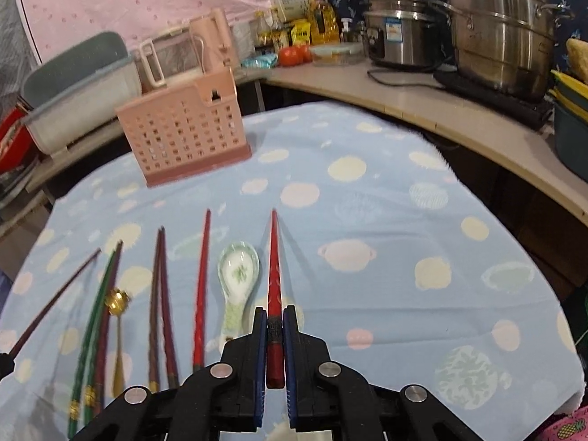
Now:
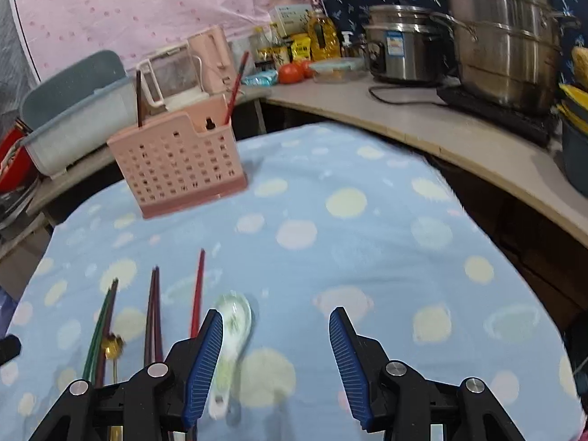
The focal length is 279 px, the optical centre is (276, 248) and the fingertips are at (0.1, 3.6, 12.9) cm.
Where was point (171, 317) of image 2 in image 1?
[178, 271]
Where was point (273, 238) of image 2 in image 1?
[277, 198]
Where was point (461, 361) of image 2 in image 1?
[462, 307]
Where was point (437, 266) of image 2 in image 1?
[435, 224]
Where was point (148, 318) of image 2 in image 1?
[154, 274]
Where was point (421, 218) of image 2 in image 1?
[419, 182]
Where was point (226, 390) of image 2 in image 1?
[235, 330]
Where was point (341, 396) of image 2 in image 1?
[350, 337]
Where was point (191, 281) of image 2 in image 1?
[197, 238]
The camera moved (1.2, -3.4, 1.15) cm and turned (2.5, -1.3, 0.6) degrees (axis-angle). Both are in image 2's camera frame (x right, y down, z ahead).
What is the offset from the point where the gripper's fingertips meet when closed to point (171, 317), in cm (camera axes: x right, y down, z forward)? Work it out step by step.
In image 1: (178, 271)
Lens distortion: too large to triangulate
Depth ≈ 26.4 cm
Right of the camera ≈ -10.7 cm
Down from the camera ≈ 7.0 cm
Offset = (right, down, depth) − fingertips = (-10.7, 7.0, 26.4) − (0.1, 3.6, 12.9) = (-10.8, 3.4, 13.5) cm
If I closed now, would that point be between the fingertips? no
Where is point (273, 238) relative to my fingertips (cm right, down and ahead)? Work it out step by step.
In image 1: (277, 198)
Lens distortion: small
With the camera's turn undone = (277, 198) rotated by (-2.5, 1.3, -0.6) degrees = (283, 210)
Parallax in y = 210 − 238 = -28 px
Pixels from centre = 210 − 248 = -38 px
Depth = (focal length × move down − pixels from centre × move ahead) / parallax = (279 × (-3.4) − (-38) × 1.15) / (-28) = (-948.6 − (-43.7)) / (-28) = -904.9 / (-28) = 32.3 cm
Right of the camera = (x − centre x) × depth / focal length = (273 − 276) × 32.3 / 279 = -0.3 cm
Down from the camera = (y − centre y) × depth / focal length = (238 − 248) × 32.3 / 279 = -1.2 cm
Offset = (right, down, depth) − fingertips = (-0.3, -1.2, 32.3) − (0.1, 3.6, 12.9) = (-0.4, -4.8, 19.4) cm
If I closed now, would that point be between the fingertips? no
